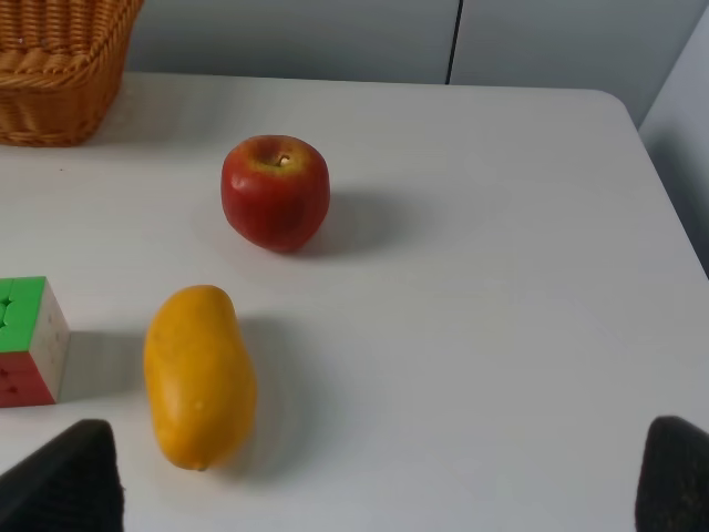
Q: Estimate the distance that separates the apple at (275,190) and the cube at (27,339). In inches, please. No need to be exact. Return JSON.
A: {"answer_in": 7}
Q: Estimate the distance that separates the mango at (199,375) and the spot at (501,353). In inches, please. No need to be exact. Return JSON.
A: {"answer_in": 8}
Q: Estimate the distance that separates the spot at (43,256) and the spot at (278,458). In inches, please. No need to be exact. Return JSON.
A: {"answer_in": 9}
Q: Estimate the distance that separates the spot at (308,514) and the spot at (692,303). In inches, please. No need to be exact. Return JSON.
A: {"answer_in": 13}
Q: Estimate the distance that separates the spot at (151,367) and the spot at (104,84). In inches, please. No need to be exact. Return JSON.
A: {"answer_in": 12}
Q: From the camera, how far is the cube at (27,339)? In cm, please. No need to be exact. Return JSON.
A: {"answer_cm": 37}
